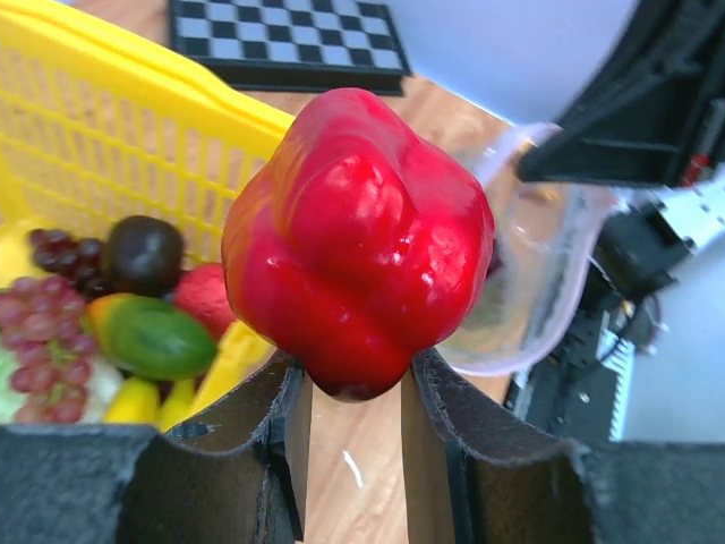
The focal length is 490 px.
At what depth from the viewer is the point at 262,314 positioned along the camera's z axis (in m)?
0.103

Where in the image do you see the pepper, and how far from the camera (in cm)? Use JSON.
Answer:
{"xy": [360, 240], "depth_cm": 9.2}

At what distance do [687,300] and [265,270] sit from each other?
27.82 inches

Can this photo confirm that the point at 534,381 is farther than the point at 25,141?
Yes

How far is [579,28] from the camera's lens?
66.8cm

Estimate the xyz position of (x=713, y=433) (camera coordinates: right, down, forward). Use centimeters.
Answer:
(40.0, 18.5, 55.0)

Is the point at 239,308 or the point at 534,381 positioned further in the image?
the point at 534,381

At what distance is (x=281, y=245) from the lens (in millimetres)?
100

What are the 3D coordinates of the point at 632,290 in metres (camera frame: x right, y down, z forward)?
(0.272, 0.019, 0.490)

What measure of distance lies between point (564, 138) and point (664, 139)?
55 millimetres

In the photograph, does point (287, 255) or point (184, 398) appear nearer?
point (287, 255)

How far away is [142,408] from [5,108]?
24.3 centimetres

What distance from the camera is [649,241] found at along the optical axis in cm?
47.4

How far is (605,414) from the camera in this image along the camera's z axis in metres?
0.527

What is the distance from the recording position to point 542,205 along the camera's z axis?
11.94 inches

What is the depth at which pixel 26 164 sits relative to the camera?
40.6 cm

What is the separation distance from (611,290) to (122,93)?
501 mm

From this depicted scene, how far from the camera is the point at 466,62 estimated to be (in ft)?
2.532
